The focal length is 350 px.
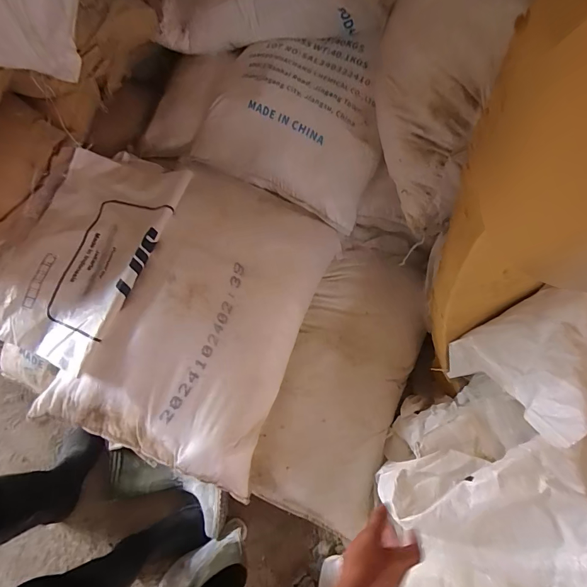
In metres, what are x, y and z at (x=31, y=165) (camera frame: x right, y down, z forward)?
(-0.628, -0.306, 0.843)

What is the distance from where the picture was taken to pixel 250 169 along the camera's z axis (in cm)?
100.9

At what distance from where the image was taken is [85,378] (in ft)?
2.603

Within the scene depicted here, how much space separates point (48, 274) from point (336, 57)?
940 mm

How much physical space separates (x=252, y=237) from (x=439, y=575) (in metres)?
0.829

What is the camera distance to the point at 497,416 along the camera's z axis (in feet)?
2.534

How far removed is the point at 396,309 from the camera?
101.9 cm

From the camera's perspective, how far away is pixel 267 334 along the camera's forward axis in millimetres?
863

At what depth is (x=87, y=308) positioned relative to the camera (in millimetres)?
875

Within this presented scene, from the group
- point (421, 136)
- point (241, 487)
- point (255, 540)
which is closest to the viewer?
point (421, 136)

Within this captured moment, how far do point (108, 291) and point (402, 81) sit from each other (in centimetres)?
88.8

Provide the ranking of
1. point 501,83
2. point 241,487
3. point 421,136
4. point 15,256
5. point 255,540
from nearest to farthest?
point 501,83 → point 421,136 → point 241,487 → point 15,256 → point 255,540

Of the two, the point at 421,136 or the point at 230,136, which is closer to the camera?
the point at 421,136

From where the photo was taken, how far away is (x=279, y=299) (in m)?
0.871

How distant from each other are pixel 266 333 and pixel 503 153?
595mm

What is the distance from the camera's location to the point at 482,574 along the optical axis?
0.676 meters

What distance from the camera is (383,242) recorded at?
3.490 ft

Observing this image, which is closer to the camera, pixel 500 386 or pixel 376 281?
pixel 500 386

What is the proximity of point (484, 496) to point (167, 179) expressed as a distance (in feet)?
3.315

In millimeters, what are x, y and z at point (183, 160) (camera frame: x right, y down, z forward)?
(-342, -415, 1096)

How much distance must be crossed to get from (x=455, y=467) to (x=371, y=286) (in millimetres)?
490

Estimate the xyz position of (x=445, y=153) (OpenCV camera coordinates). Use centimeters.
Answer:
(30.0, -27.7, 69.5)

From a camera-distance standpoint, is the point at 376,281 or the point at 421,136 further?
the point at 376,281
